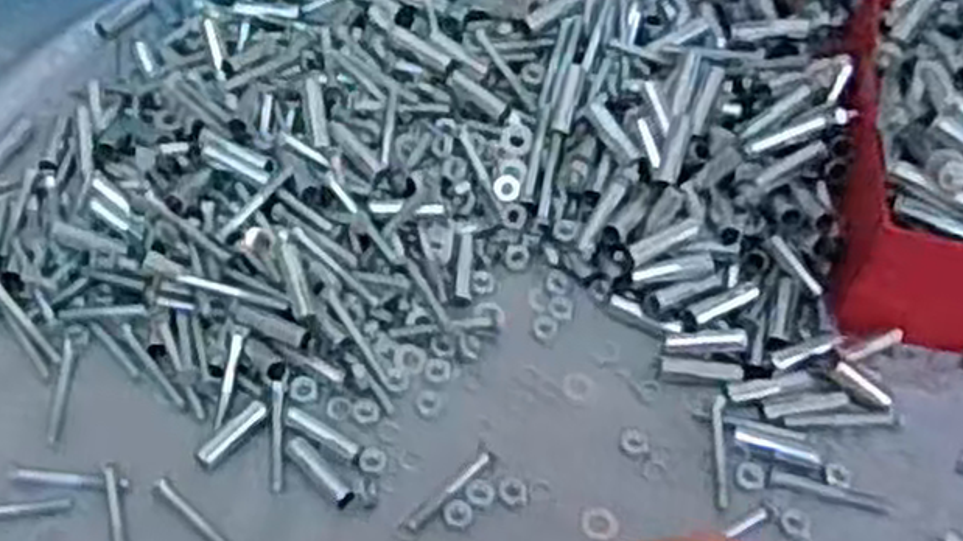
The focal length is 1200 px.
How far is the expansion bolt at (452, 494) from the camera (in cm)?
54.0
